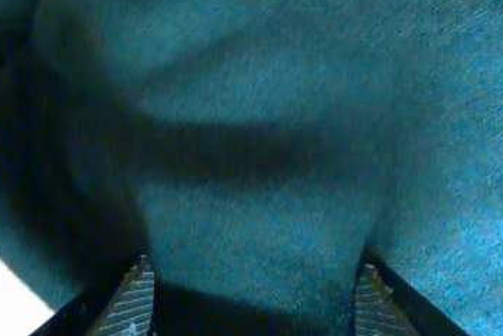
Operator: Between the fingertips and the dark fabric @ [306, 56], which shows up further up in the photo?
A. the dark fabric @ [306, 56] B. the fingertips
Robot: A
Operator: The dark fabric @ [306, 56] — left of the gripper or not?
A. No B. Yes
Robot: A
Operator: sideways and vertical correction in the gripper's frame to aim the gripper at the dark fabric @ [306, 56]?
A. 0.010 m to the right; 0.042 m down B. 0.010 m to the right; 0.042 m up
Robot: B
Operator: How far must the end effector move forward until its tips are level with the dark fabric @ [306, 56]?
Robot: 0.017 m
